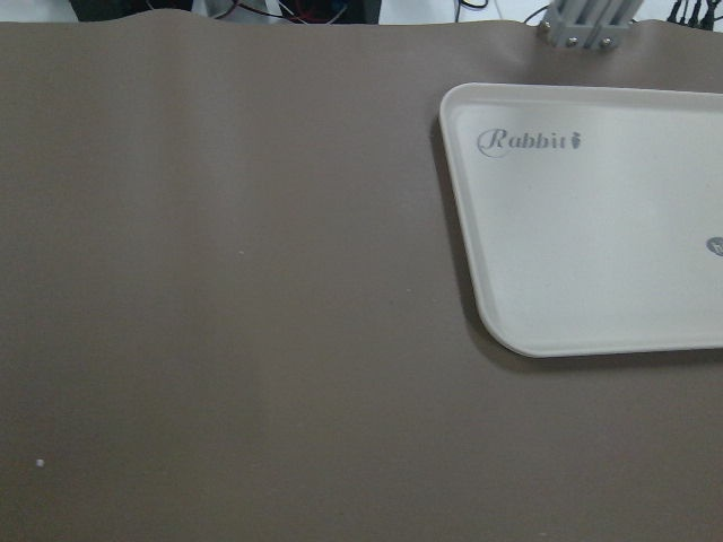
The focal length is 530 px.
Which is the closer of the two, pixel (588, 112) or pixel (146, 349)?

Should be pixel (146, 349).

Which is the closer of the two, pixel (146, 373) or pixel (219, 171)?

Should be pixel (146, 373).

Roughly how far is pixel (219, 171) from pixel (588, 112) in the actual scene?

Best guess: 301 millimetres.

